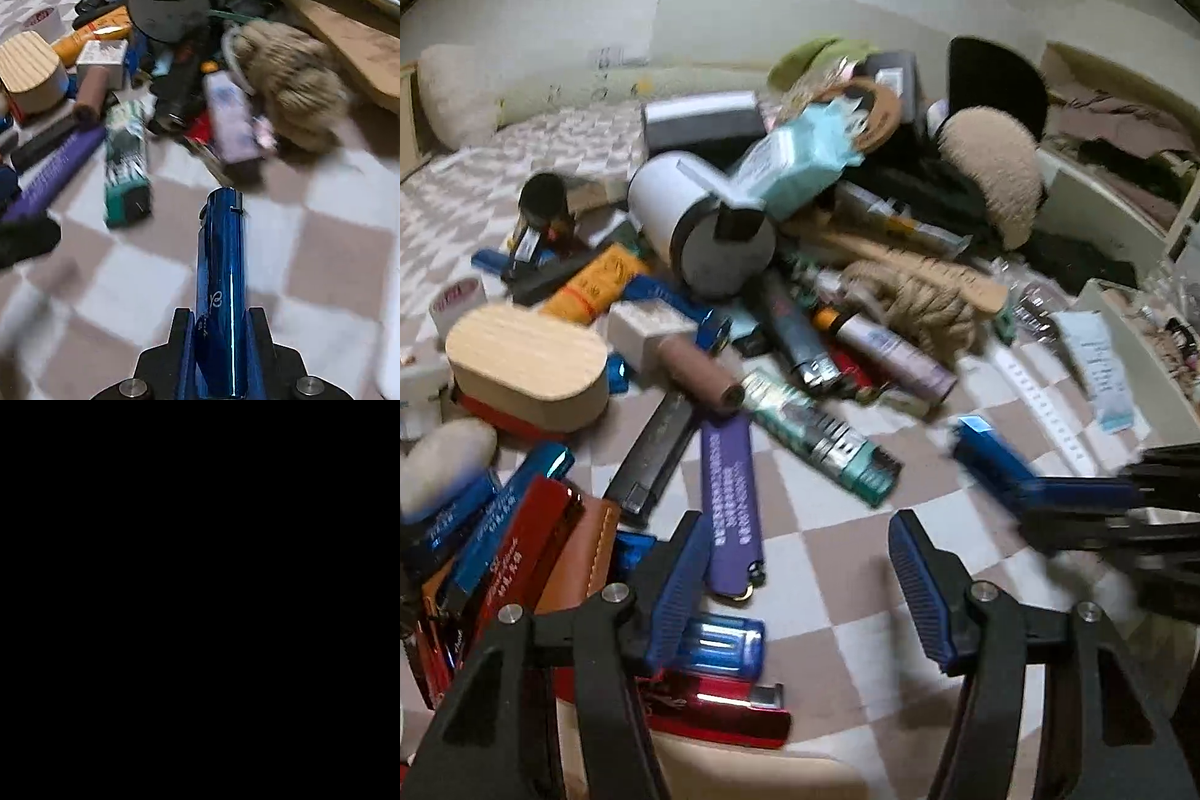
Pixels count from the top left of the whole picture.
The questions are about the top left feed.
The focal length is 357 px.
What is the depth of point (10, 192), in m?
0.17
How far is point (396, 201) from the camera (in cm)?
13.5
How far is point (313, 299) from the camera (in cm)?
12.4
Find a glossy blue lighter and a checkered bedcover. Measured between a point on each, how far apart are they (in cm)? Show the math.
Glossy blue lighter: at (219, 287), depth ≈ 11.7 cm
Checkered bedcover: at (308, 248), depth ≈ 13.5 cm
Gap in the image plane ≈ 3.6 cm
Depth gap = 13.5 − 11.7 = 1.8 cm
Distance = √(gap in the image plane² + depth gap²) = √(3.6² + 1.8²) = 4.0 cm
